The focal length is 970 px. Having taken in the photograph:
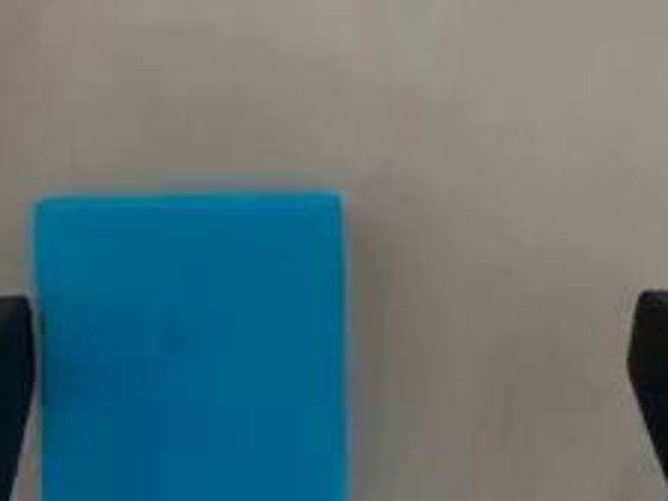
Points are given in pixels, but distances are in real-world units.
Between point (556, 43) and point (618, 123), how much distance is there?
0.53 inches

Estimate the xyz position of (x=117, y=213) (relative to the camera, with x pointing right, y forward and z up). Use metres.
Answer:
(-0.024, 0.106, 0.004)

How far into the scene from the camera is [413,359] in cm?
12.9

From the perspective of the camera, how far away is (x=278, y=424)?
0.109m

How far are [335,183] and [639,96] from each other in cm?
4.1

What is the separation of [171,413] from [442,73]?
5.5cm

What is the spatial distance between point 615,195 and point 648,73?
1.6 centimetres

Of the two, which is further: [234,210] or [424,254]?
[424,254]

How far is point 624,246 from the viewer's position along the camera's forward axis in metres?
0.131

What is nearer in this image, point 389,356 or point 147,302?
point 147,302

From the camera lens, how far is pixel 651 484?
0.443ft

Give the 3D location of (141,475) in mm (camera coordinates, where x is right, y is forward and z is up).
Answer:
(-21, 108, -25)

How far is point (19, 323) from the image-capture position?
10.1cm

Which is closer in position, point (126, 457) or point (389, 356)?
point (126, 457)

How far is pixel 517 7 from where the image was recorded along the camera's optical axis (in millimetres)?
125

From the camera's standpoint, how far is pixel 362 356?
0.128 meters

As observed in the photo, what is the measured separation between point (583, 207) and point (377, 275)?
0.028m

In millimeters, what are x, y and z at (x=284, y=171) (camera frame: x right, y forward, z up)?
(-7, 124, 10)

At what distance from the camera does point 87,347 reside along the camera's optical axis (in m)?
0.106

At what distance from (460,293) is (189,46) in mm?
47

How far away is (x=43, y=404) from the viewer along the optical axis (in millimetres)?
106
